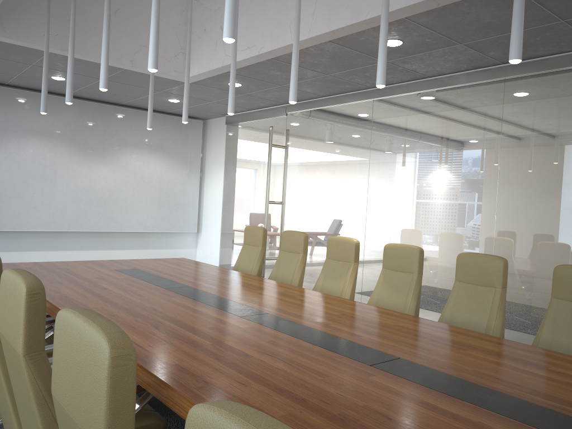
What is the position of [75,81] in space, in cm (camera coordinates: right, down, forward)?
(-341, -215, 803)

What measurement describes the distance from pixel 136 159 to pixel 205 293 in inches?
251

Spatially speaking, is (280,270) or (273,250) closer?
(280,270)

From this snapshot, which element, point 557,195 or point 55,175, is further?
point 55,175

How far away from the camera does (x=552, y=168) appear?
17.7 ft

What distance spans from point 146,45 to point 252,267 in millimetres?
3458

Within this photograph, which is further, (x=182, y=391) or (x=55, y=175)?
(x=55, y=175)

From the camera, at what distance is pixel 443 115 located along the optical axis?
6.43 meters

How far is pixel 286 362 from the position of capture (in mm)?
2611

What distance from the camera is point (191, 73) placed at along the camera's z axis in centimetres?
719

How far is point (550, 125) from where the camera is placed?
5412 mm

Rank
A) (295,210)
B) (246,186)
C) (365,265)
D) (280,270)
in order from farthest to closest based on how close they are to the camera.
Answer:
(246,186)
(295,210)
(365,265)
(280,270)

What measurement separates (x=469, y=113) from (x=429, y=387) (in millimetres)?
4614

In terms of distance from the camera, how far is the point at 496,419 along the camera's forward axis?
2030 millimetres

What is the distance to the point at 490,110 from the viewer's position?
19.5 feet

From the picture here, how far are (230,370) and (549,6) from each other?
3925mm

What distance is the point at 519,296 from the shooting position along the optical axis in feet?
18.4

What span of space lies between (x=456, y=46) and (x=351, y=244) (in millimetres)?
2386

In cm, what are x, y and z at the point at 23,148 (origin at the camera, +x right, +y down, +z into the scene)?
(-462, -117, 872)

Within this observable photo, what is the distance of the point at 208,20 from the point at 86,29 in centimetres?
160

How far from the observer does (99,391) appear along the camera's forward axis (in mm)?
1135

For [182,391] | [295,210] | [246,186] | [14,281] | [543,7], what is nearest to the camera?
[14,281]

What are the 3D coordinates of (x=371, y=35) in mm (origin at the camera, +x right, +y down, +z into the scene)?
(875, -1839, 5088)
